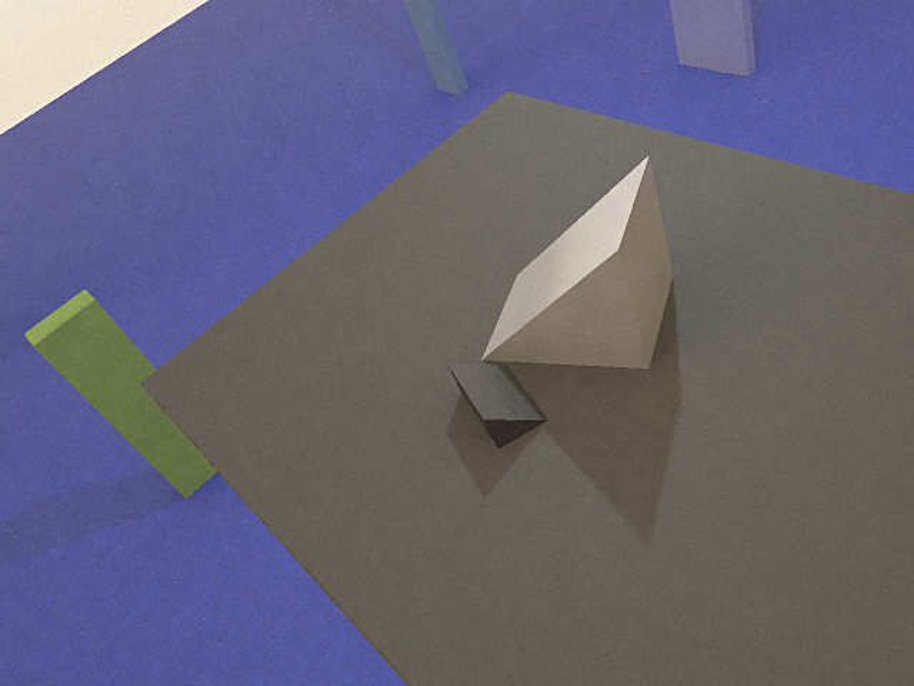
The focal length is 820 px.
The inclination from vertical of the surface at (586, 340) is 0 degrees.
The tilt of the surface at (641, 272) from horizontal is 90 degrees.
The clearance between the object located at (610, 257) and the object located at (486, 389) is 0.5 cm.
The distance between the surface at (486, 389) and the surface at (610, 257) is 15.1 cm.
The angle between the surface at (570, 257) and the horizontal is 41 degrees.
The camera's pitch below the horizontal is 42 degrees.
